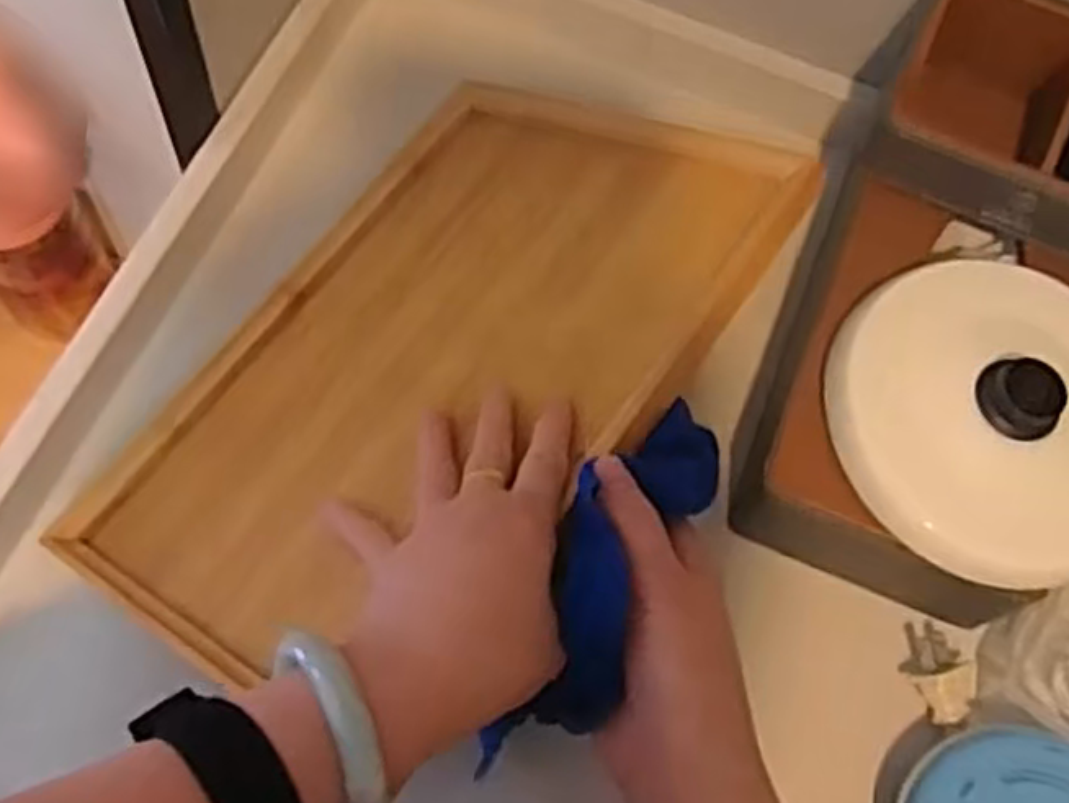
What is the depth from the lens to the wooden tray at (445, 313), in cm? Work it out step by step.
Edges: (711, 130), (204, 672)
Real size parallel to the image plane ≈ 34.3 cm
Size in the image = √((711 - 204)² + (672 - 130)²) = 742 px
Focal length ≈ 1110 px
Depth = focal length · real size / size in the image = 1110 · 34.3 / 742 = 51.3 cm
